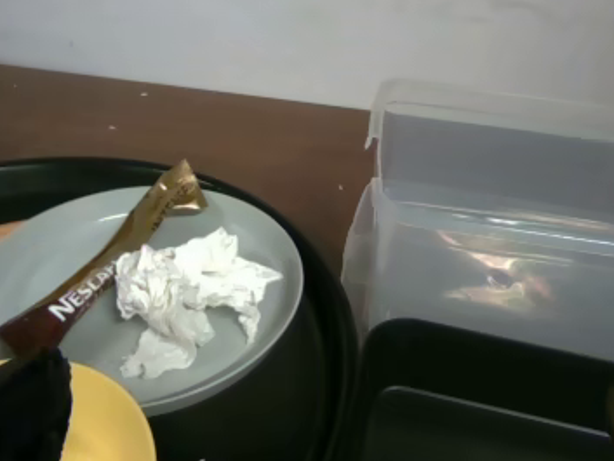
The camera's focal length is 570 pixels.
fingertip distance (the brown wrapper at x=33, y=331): 24 cm
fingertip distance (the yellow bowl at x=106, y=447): 16 cm
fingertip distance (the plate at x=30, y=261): 30 cm
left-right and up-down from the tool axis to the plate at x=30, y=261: left by 18 cm and down by 12 cm
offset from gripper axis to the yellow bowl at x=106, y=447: left by 9 cm and down by 11 cm
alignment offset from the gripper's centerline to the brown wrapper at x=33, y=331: left by 15 cm and down by 11 cm
